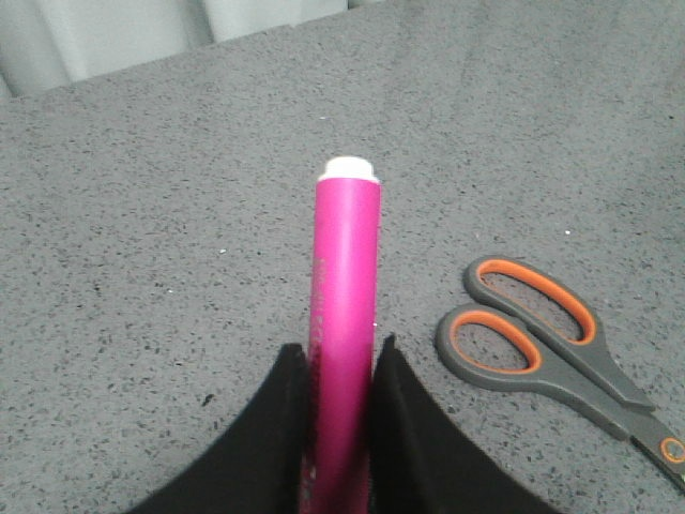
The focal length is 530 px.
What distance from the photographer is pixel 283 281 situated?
0.283 meters

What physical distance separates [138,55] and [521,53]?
12.19 inches

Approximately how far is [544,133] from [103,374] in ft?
1.048

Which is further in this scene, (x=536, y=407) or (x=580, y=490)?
(x=536, y=407)

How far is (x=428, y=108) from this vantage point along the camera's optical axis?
0.391 m

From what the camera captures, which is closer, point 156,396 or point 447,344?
point 156,396

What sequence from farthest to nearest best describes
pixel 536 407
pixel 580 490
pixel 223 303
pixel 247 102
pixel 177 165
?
pixel 247 102
pixel 177 165
pixel 223 303
pixel 536 407
pixel 580 490

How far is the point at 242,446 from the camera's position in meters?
0.075

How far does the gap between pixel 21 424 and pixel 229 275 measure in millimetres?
112

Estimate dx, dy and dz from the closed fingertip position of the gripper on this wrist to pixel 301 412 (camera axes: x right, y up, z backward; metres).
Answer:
(-0.007, 0.003, 0.027)

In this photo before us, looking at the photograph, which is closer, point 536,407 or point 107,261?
point 536,407

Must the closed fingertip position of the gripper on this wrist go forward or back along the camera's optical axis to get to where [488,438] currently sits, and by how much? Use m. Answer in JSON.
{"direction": "forward", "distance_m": 0.120}

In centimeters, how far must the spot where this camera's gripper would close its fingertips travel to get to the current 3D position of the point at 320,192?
4.3

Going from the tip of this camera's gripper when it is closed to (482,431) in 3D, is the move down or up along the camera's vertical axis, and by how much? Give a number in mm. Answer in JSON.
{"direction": "down", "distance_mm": 54}

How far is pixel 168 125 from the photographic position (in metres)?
0.360

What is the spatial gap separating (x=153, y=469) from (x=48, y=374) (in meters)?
0.069

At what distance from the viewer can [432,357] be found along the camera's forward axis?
10.28 inches

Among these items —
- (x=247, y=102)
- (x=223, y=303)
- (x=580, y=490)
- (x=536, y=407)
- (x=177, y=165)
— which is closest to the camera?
(x=580, y=490)

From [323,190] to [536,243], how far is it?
0.754 ft

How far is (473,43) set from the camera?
45.5 cm

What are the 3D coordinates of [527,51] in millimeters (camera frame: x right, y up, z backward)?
(156, 156, -451)

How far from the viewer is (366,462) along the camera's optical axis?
10.6 cm

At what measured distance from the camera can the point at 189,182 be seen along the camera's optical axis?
1.070 feet

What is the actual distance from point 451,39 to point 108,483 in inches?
16.08

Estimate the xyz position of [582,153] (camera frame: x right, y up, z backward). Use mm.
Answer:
(166, 57, -368)

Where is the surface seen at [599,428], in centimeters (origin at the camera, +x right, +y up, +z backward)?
(11.6, -8.8, -24.2)

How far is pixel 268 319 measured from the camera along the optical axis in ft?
0.877
